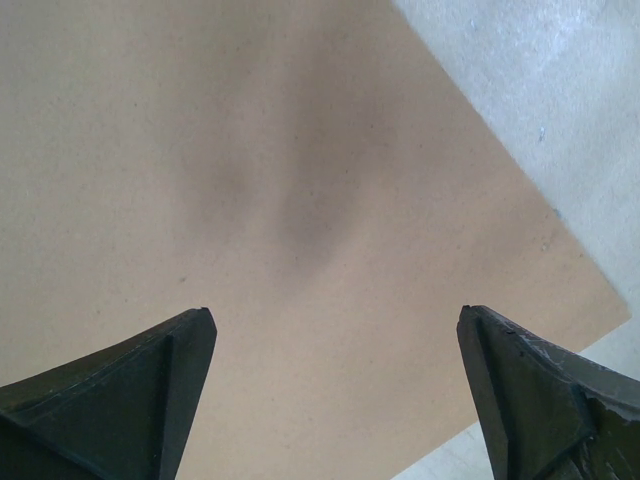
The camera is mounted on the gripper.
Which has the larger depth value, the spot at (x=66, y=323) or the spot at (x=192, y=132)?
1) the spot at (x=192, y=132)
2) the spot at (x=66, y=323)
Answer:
2
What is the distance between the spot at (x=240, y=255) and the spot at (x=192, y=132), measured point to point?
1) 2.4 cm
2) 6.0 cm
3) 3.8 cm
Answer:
2
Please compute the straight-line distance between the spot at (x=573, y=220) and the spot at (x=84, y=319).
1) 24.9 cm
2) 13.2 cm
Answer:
1
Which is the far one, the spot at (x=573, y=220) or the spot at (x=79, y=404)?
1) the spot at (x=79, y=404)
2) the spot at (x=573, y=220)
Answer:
2
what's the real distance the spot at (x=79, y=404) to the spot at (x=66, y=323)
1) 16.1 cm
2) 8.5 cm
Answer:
1
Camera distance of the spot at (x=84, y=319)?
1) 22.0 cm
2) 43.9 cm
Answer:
1
